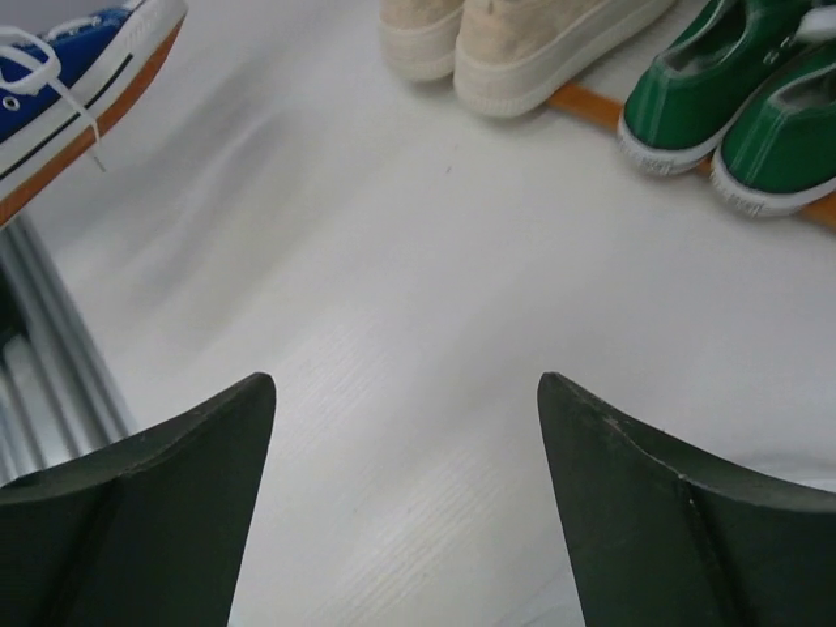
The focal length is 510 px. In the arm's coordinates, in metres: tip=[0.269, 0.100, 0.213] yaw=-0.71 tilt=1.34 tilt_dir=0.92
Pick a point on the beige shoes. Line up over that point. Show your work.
Beige shoes: at (523, 39)
Where the gripper would land: (483, 487)
Error right in the image ≈ 0.055 m
Error up in the image ≈ 0.289 m
Image right, in the arm's axes = (cos(yaw), sin(yaw)) = (cos(-0.71), sin(-0.71)) = (0.758, -0.652)
Image up, in the arm's axes = (-sin(yaw), cos(yaw)) = (0.652, 0.758)
Move = error right × image right + error up × image up = 0.055 × (0.758, -0.652) + 0.289 × (0.652, 0.758) = (0.230, 0.183) m
Target = tip + move = (0.269, 0.100) + (0.230, 0.183) = (0.499, 0.283) m
Length of the move = √(0.230² + 0.183²) = 0.294 m
Lined up before moving (within 0.02 m)? 0.294 ≥ 0.02, so no
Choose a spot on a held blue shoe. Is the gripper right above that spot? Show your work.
Held blue shoe: at (79, 79)
Where the gripper would land: (483, 487)
Error right in the image ≈ -0.253 m
Error up in the image ≈ 0.262 m
Image right, in the arm's axes = (cos(yaw), sin(yaw)) = (cos(-0.71), sin(-0.71)) = (0.758, -0.652)
Image up, in the arm's axes = (-sin(yaw), cos(yaw)) = (0.652, 0.758)
Move = error right × image right + error up × image up = -0.253 × (0.758, -0.652) + 0.262 × (0.652, 0.758) = (-0.021, 0.364) m
Target = tip + move = (0.269, 0.100) + (-0.021, 0.364) = (0.248, 0.464) m
Length of the move = √((-0.021)² + 0.364²) = 0.365 m
Lined up (within 0.02 m)? 0.365 ≥ 0.02, so no
